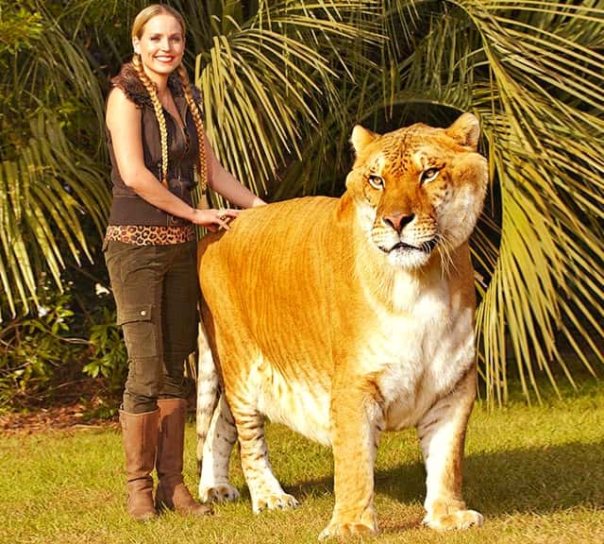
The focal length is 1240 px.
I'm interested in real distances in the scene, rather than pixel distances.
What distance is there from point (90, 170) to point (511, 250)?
253 centimetres

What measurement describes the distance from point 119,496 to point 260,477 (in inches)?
33.6

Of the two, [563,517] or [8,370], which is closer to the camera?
[563,517]

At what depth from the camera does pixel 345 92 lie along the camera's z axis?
729cm

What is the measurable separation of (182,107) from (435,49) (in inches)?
98.2

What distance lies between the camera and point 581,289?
19.7ft

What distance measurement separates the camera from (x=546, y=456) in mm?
6164

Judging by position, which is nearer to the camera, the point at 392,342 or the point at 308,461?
the point at 392,342

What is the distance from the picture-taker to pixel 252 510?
5320mm

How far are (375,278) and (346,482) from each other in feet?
2.47

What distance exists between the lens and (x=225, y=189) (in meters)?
5.61

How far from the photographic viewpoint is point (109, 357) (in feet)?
25.4

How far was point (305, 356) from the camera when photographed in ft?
16.5

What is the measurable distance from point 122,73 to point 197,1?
2714mm

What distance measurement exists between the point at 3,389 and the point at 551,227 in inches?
149

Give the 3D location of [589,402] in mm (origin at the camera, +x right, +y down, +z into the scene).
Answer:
(1764, 802, 7617)

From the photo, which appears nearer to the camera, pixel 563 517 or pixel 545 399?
pixel 563 517

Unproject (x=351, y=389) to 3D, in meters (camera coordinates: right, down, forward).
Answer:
(0.18, 0.43, 4.57)

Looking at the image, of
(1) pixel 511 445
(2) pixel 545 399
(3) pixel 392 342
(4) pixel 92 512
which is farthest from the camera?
(2) pixel 545 399

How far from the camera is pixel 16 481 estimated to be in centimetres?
630

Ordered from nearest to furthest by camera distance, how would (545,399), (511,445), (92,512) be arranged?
(92,512) → (511,445) → (545,399)

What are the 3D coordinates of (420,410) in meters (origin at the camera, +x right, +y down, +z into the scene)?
(0.45, 0.52, 4.67)

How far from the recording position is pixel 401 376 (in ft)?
14.9
